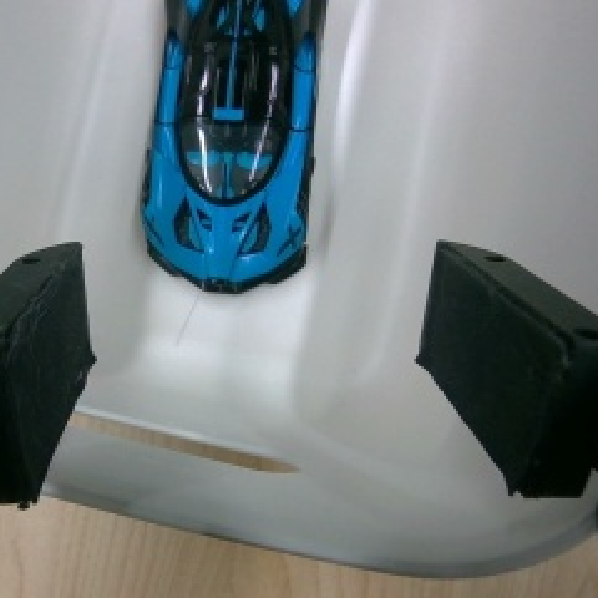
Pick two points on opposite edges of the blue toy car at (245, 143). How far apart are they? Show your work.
Actual size ≈ 5.9 cm
Endpoints: (153, 136), (312, 149)
Size in pixels = √((312 − 153)² + (149 − 136)²) = 160 px
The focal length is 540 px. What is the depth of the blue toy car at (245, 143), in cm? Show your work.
Depth = focal length × actual size / size in pixels = 540 × 5.9 / 160 = 19.9 cm
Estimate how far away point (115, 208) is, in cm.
22.0
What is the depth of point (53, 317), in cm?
8.8
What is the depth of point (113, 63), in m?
0.221
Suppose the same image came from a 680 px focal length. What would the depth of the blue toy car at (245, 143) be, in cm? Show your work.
Depth = focal length × actual size / size in pixels = 680 × 5.9 / 160 = 25.1 cm
